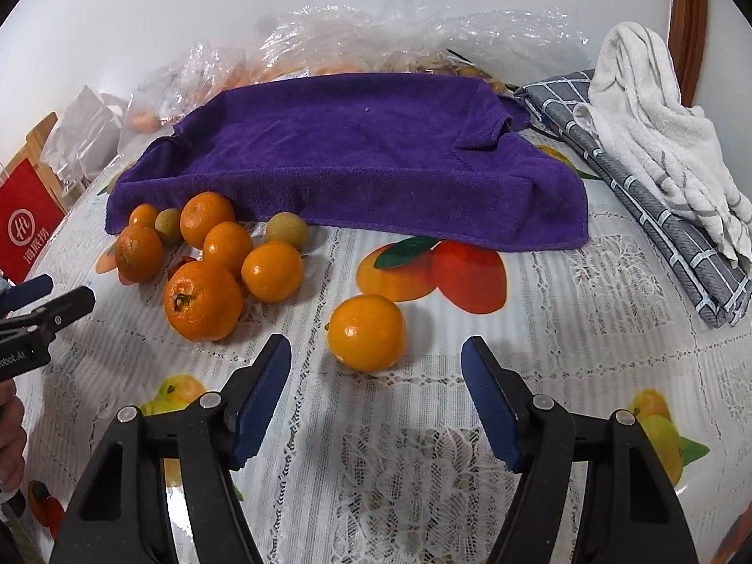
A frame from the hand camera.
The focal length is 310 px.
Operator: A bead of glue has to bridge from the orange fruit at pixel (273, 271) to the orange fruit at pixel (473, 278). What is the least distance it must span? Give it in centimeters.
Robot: 6.9
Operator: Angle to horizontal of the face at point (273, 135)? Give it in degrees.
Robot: 1
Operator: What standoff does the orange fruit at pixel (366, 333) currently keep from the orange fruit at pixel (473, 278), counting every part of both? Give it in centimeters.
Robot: 3.8
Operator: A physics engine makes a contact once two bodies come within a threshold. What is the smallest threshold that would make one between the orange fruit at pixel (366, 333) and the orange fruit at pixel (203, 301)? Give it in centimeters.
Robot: 4.8
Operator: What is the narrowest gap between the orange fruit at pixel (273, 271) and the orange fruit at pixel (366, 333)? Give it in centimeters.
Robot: 3.2
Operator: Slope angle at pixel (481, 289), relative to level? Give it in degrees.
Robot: 2
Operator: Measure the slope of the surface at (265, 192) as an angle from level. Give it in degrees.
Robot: 82
